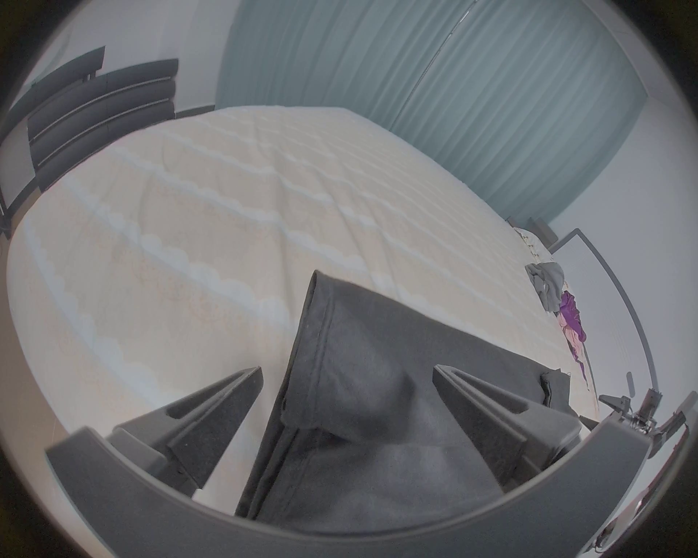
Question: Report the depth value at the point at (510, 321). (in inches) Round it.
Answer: About 11 inches

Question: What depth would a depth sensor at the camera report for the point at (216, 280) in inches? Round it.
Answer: About 4 inches

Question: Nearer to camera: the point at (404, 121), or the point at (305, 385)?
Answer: The point at (305, 385)

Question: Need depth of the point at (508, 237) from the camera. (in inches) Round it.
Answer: About 29 inches

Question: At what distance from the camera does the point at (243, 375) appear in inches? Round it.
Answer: About 3 inches

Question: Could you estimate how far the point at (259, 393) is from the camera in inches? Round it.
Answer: About 3 inches

